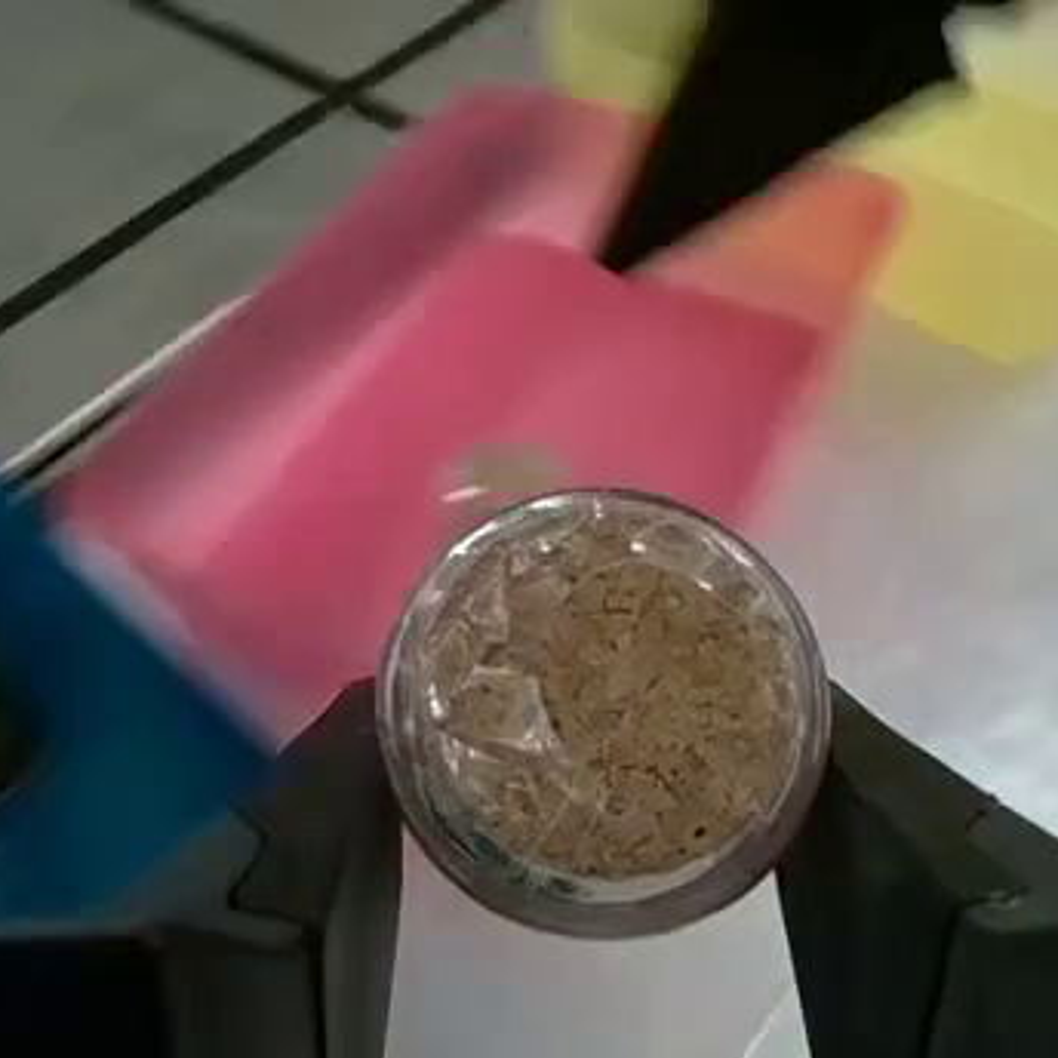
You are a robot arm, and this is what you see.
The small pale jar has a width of four centimetres.
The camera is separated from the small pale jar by eight centimetres.
